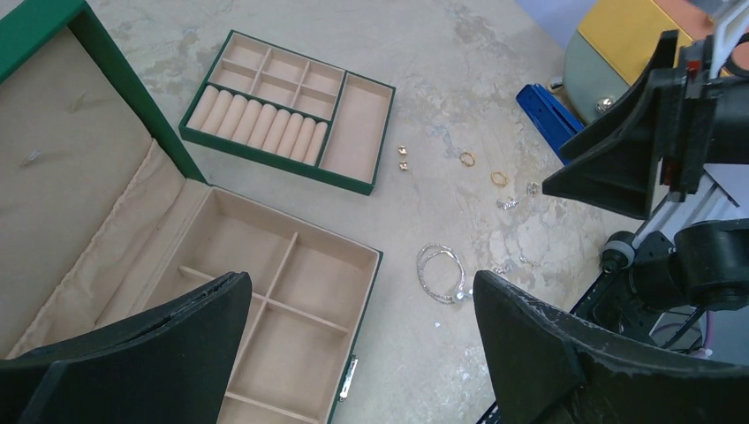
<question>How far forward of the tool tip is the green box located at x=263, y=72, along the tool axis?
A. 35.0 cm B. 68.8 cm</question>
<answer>A</answer>
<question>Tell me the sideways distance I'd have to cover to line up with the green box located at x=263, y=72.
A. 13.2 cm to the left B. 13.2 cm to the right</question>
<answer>A</answer>
